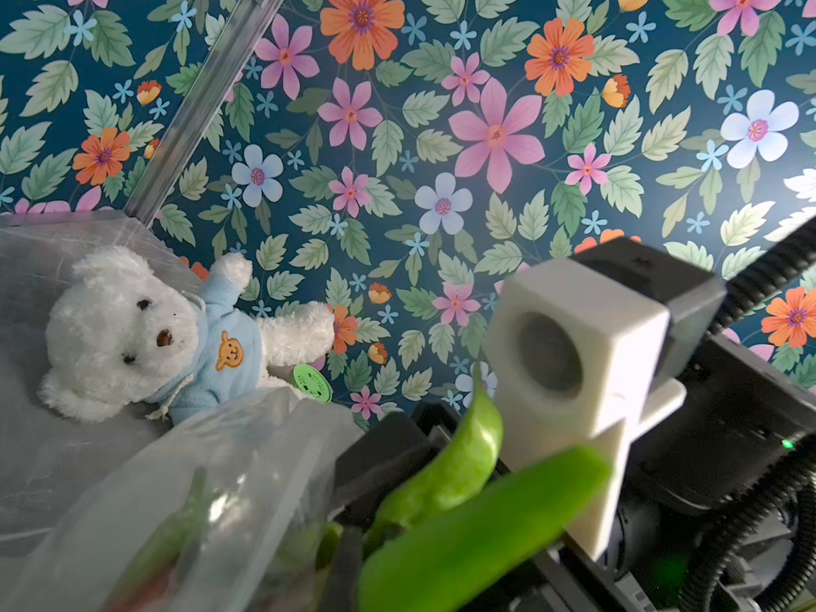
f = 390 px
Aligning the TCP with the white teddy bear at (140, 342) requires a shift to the left.
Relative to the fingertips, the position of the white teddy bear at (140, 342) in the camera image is higher.
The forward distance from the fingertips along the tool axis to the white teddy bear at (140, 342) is 9 inches.
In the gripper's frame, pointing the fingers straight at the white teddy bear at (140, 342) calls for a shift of 8 inches to the left and 3 inches down.
